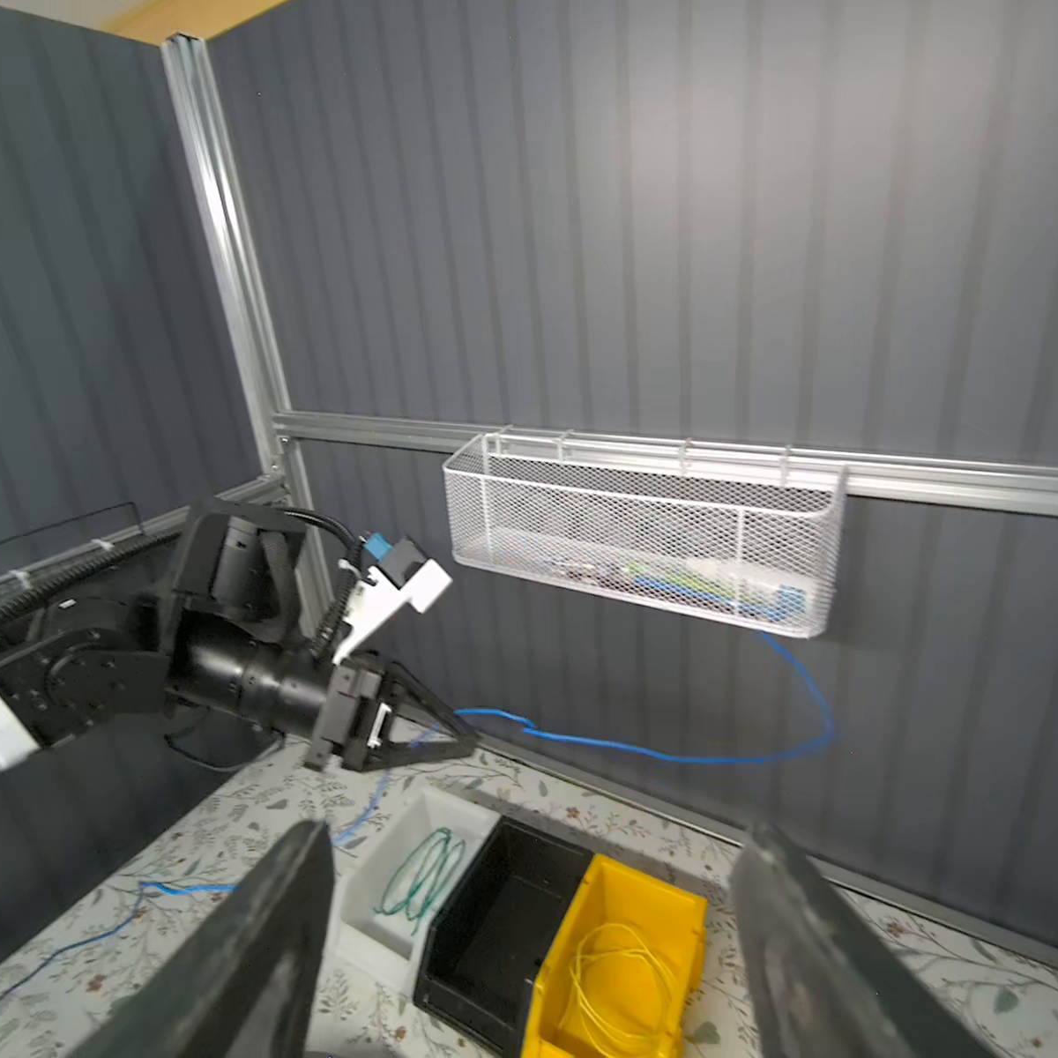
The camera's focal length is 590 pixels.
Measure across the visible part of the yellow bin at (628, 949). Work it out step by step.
Physical size ≈ 13.0 cm
Edge pixels: (548, 952), (692, 991)
Apparent size = √((692 − 548)² + (991 − 952)²) = 149 px
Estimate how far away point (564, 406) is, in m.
0.687
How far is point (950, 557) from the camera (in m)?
0.538
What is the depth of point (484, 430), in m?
0.750
